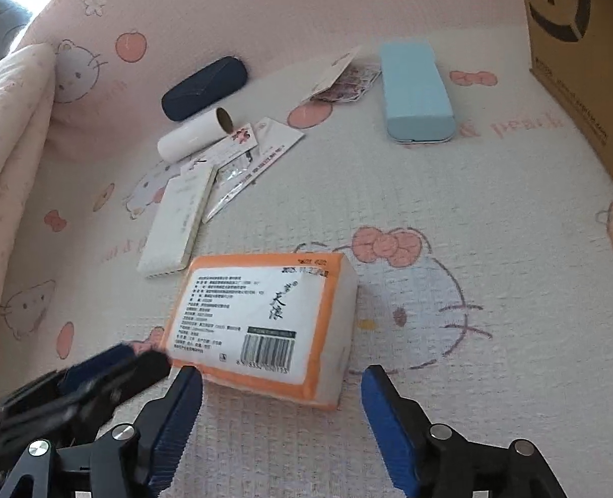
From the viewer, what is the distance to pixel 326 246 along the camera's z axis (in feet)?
0.749

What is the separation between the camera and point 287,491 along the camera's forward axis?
0.465 ft

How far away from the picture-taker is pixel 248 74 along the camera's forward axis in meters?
0.441

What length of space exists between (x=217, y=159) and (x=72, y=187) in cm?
42.0

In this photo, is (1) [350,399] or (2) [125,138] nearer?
(1) [350,399]

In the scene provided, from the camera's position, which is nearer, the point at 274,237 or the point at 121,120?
the point at 274,237

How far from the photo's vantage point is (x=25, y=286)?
399 millimetres

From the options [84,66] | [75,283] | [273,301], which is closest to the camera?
[273,301]

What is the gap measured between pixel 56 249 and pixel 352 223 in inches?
22.05

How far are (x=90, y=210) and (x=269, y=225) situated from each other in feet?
1.401

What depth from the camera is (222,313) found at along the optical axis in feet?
0.551

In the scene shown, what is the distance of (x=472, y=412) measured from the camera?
0.434 feet

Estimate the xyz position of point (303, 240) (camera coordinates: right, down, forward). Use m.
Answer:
(-0.002, -0.006, 0.239)

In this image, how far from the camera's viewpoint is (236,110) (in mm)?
409

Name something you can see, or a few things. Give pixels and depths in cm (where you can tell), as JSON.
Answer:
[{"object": "cardboard box", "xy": [606, 115]}, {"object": "cartoon-print bed cover", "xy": [455, 402], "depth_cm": 13.9}, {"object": "tissue pack", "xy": [264, 322], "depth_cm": 15.5}]

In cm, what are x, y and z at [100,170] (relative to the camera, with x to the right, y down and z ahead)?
(-42.6, -18.0, 53.7)

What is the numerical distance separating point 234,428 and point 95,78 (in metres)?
0.645

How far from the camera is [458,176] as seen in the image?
0.709 feet
